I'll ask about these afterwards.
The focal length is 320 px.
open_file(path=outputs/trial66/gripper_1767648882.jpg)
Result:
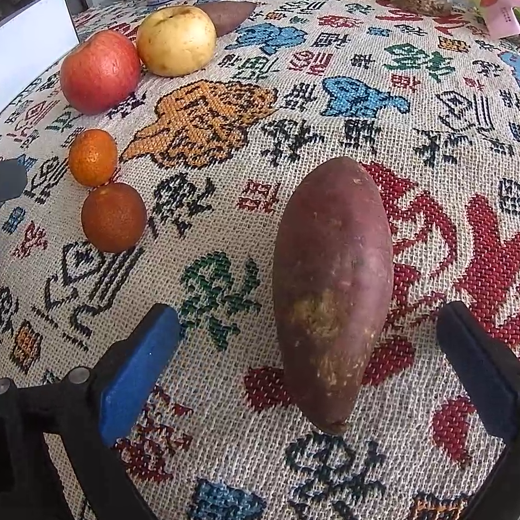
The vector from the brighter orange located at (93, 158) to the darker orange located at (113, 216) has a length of 5.0 cm.
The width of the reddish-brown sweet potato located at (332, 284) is 3.6 cm.
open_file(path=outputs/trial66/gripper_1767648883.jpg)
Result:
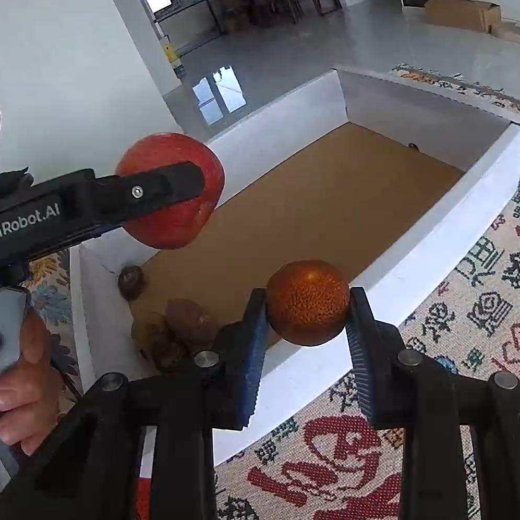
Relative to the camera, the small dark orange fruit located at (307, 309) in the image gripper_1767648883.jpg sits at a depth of 11.1 cm.
